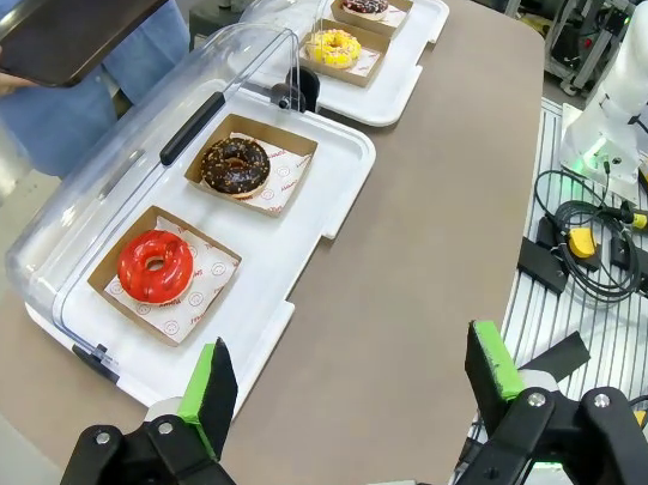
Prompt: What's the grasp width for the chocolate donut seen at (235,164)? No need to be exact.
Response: Approx. 92 millimetres

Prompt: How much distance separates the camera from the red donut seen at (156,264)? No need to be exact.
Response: Approx. 501 millimetres

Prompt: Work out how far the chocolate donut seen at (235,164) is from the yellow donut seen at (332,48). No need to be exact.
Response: Approx. 298 millimetres

